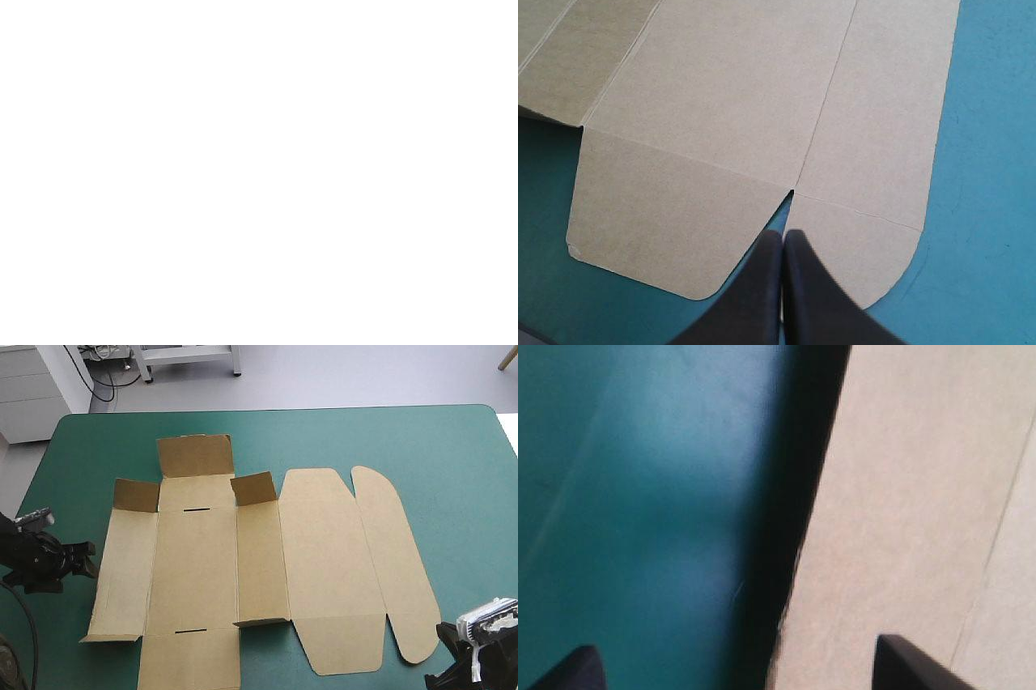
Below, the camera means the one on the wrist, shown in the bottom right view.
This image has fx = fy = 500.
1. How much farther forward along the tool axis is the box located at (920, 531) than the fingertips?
about 3.4 in
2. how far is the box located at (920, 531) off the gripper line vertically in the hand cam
0.3 in up
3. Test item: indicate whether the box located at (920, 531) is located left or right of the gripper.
right
